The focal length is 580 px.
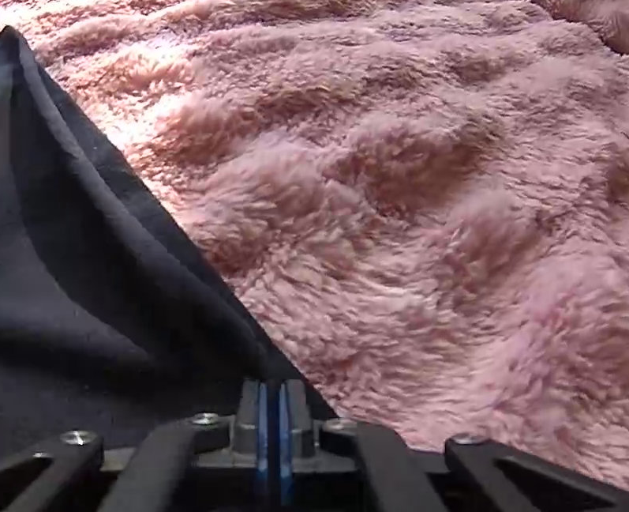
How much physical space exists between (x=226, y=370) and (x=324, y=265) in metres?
0.074

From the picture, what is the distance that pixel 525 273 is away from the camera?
24.1 cm

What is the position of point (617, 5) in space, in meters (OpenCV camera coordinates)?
(0.328, -0.264, 0.532)

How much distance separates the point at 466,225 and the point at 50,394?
185mm

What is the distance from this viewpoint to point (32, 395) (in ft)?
0.501

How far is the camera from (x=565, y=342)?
0.215 meters

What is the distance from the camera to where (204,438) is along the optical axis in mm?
91

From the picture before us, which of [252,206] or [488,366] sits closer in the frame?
[488,366]

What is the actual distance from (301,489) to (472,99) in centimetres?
30.8

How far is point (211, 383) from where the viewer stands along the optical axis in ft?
0.543

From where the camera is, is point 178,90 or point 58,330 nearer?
point 58,330

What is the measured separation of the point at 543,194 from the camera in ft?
0.960

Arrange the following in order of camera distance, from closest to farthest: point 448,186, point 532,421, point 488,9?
1. point 532,421
2. point 448,186
3. point 488,9

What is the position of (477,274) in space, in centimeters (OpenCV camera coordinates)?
(6.7, 0.8, 23.7)

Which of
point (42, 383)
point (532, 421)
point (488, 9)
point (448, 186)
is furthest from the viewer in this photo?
point (488, 9)

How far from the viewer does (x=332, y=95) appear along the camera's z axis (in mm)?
318

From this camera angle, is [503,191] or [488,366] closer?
[488,366]

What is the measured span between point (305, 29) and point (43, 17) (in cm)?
19.0

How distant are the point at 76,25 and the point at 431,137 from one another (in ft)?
0.786

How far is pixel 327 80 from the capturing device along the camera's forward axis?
325 millimetres

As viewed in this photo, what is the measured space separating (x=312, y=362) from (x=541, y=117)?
25.3 cm

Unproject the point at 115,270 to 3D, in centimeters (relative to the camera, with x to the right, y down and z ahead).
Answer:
(-6.6, 0.5, 18.8)

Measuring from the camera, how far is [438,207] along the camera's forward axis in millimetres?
269
